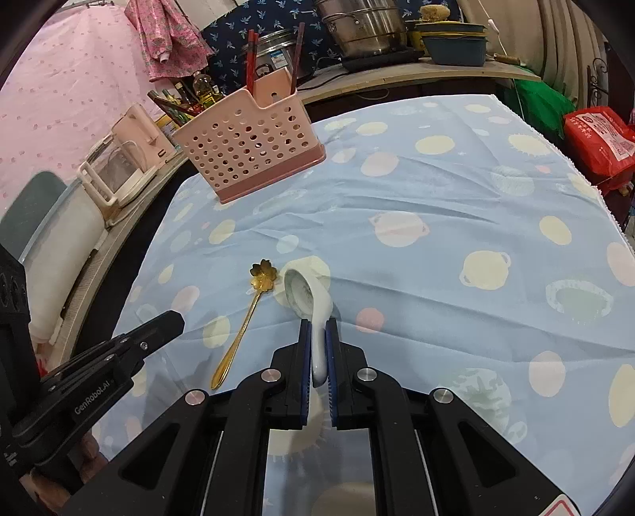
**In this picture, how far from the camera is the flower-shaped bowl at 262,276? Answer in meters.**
That's 0.209 m.

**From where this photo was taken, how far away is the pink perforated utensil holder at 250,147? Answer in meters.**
About 0.299 m from the camera.

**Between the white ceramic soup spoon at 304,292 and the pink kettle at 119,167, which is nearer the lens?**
That would be the white ceramic soup spoon.

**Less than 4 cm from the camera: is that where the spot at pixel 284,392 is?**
No

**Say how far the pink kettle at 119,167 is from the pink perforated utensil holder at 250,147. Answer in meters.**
It comes to 0.533 m.

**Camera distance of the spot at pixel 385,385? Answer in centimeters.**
It's about 7.3 cm away.

